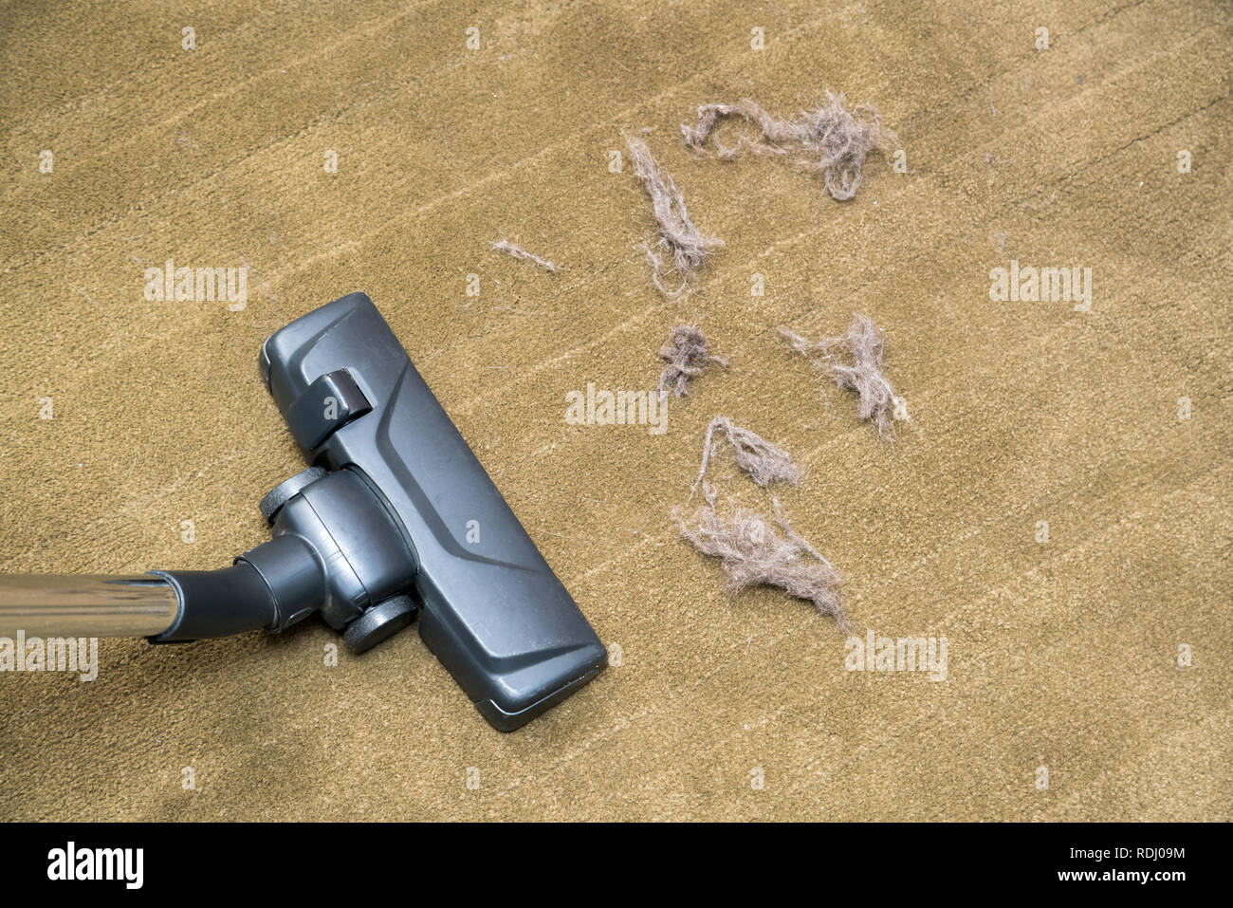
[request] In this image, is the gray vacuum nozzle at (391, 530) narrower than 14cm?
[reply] No
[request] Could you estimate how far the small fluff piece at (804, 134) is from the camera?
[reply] ~98.9cm
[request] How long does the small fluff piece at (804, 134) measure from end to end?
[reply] ~13.1cm
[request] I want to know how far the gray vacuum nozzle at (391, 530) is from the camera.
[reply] ~85.3cm
